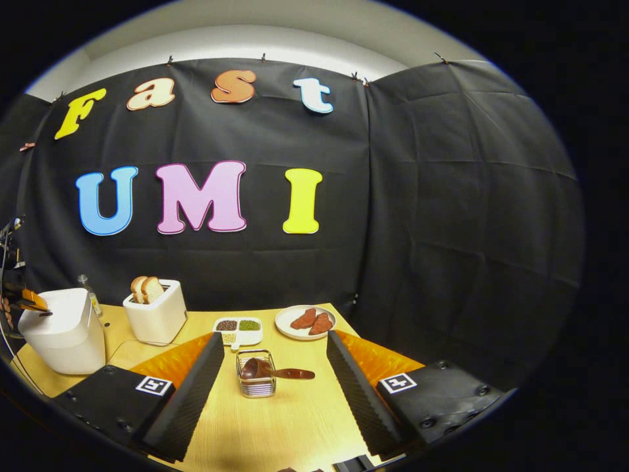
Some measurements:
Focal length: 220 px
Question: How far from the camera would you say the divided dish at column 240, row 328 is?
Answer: 57.7 centimeters

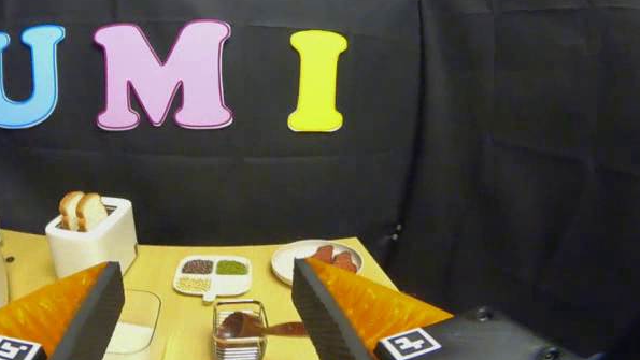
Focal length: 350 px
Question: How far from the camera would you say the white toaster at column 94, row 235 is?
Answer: 53.0 centimeters

